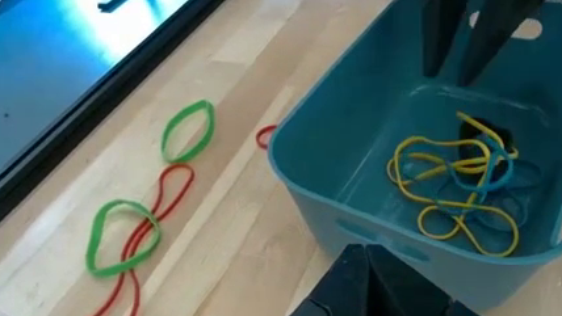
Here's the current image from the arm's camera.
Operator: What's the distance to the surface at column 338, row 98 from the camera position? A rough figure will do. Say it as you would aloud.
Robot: Two hundred sixty-two millimetres.
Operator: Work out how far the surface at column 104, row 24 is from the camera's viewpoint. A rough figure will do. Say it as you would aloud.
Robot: Two thousand six hundred nineteen millimetres.
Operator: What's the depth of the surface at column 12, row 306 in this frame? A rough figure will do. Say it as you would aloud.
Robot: Two hundred seventy-five millimetres.
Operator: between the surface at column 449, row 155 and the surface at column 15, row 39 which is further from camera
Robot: The surface at column 15, row 39.
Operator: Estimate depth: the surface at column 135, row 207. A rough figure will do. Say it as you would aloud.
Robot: Three hundred fifteen millimetres.
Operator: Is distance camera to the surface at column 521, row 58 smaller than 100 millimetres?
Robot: No.
